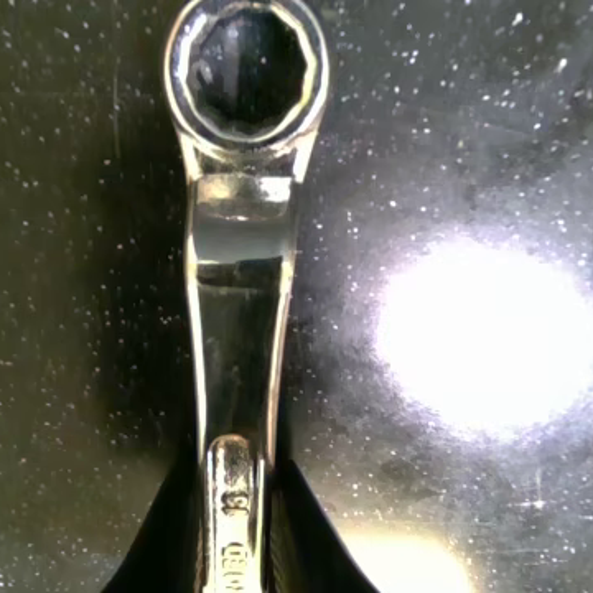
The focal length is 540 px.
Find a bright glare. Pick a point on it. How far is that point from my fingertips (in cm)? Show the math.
Where the fingertips would meet: pixel (222, 495), depth ≈ 9.6 cm
Bright glare: pixel (490, 345), depth ≈ 9.1 cm
Forward = object depth − fingertip depth = 9.1 − 9.6 = -0.5 cm
Right of the fingertips ≈ 4.6 cm
Down from the fingertips ≈ -2.8 cm
Straight-line distance = √(forward² + right² + down²) = √((-0.5)² + 4.6² + (-2.8)²) = 5.4 cm
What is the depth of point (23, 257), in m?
0.09
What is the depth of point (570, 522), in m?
0.10
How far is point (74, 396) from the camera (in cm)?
9.6
